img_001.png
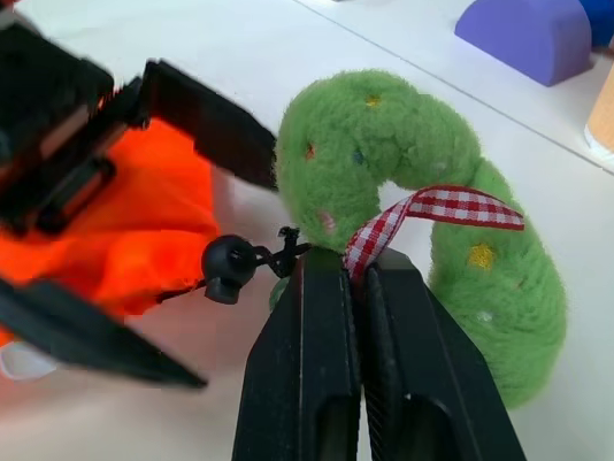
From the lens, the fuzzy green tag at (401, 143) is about 94 mm away.
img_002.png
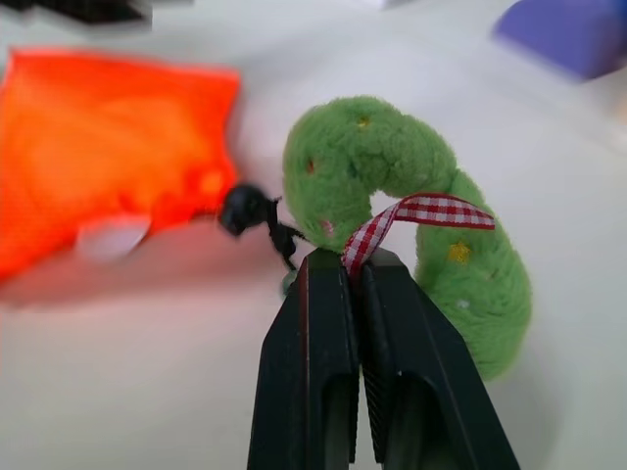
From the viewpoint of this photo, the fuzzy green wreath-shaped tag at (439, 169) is 96 mm away.
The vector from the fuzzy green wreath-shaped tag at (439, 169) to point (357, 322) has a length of 45 mm.
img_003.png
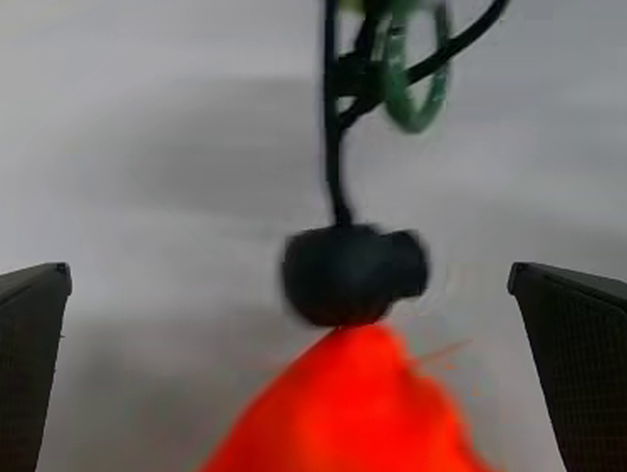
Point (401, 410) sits 111 mm from the camera.
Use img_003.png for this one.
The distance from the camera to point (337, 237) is 99 mm.
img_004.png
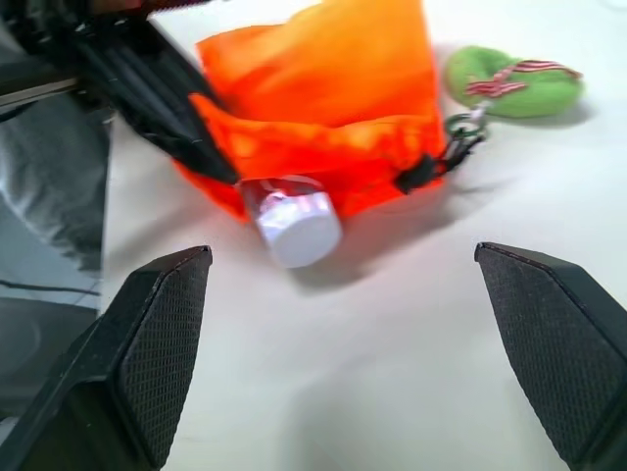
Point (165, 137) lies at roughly 138 mm from the camera.
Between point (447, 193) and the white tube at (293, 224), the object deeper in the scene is point (447, 193).
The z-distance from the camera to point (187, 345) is 81 mm.
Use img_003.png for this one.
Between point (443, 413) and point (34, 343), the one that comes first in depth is point (34, 343).
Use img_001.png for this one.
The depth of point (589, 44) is 351 mm.
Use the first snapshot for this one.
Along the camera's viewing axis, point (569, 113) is 325 mm out.
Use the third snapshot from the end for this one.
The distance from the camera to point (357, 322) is 77 mm.
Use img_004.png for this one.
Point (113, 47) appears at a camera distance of 145 mm.
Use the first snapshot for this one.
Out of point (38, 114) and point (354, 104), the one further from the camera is point (38, 114).
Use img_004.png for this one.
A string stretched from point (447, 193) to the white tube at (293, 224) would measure 95 mm.
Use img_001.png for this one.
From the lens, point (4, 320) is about 110 mm away.
